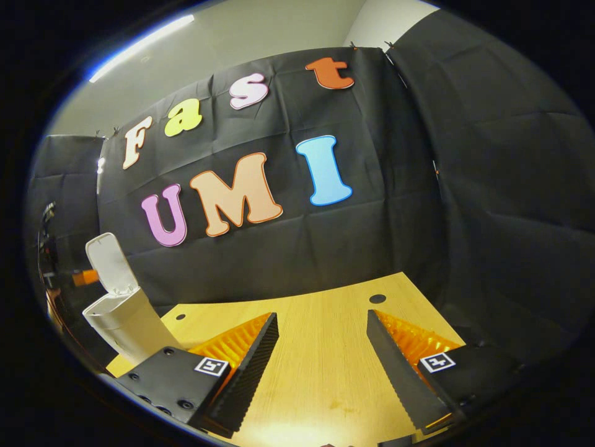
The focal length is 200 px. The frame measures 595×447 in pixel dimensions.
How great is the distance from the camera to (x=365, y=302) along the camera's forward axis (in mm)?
584

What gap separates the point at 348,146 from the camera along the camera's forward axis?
2.434ft

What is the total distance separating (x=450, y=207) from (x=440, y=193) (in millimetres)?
81

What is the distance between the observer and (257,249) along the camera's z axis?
806mm

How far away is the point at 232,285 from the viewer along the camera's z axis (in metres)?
0.84

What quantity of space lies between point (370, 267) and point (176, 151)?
1054mm

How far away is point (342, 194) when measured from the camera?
29.67 inches

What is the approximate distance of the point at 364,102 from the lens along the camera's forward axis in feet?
2.34

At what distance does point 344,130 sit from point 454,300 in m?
0.98

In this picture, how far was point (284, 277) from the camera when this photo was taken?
80.9 cm

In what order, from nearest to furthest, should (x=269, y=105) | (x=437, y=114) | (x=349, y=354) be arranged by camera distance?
(x=349, y=354)
(x=437, y=114)
(x=269, y=105)

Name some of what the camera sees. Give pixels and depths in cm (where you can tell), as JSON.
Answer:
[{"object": "bright strip light", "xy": [139, 46]}, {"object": "pale wooden counter", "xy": [322, 366], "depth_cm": 34.7}]

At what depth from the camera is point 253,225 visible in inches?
31.44

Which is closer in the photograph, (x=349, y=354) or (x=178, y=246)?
(x=349, y=354)

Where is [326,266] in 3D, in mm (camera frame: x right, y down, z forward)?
(114, 188, 784)

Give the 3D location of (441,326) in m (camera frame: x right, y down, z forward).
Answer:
(0.342, 0.273, 0.336)

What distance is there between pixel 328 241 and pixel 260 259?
0.29m

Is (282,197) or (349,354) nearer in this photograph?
(349,354)
